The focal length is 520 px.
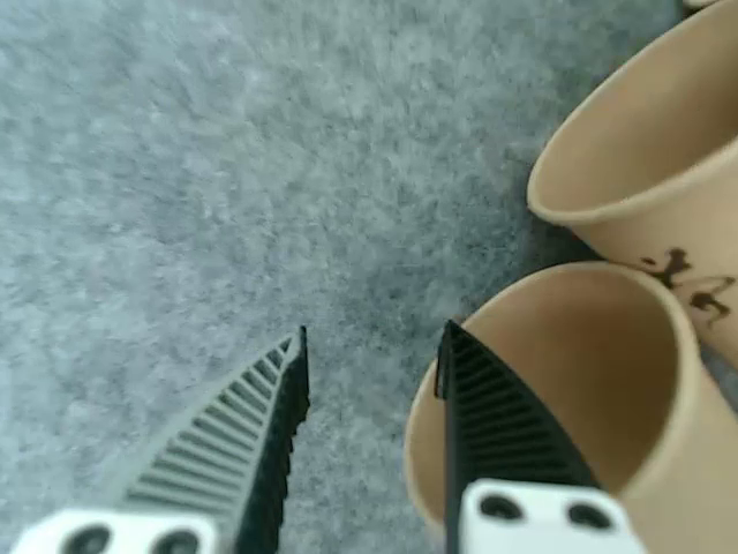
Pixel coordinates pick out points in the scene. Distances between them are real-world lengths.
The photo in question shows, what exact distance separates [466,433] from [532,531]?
0.026 m

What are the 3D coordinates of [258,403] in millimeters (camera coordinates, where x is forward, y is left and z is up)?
(104, 22, -25)

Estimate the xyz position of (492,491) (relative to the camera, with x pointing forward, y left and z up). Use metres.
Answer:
(0.078, -0.019, -0.032)

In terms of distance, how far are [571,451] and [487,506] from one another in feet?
0.072

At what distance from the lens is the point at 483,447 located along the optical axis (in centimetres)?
9.2

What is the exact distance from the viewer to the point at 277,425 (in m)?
0.101

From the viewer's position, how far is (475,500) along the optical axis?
0.076 m

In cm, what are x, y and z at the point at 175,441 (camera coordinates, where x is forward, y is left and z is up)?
(9.3, 3.4, -2.9)

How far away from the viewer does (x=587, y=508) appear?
0.077m

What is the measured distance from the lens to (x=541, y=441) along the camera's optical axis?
3.64 inches

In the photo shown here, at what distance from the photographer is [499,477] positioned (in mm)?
85

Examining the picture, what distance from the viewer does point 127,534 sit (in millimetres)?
70

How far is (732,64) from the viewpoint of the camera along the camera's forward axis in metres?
0.161

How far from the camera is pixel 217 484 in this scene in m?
0.085
